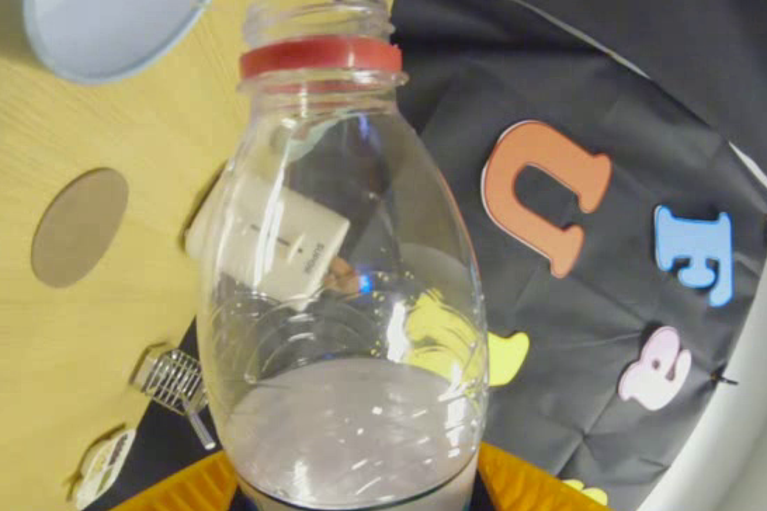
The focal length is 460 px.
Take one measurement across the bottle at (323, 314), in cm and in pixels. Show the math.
Actual size ≈ 6.0 cm
Endpoints: (199, 327), (481, 299)
Apparent size = √((481 − 199)² + (327 − 299)²) = 283 px
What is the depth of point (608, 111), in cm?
97.5
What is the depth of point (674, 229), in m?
1.041
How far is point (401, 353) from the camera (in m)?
0.085
